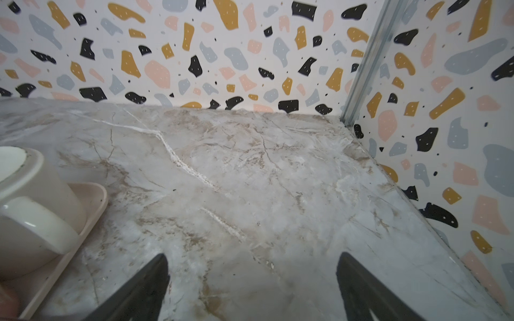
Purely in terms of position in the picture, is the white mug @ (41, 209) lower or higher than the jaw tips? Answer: Higher.
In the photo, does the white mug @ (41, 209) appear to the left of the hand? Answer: Yep.
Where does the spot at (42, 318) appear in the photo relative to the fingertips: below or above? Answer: Below.
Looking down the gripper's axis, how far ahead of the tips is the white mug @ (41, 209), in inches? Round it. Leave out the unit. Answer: 2
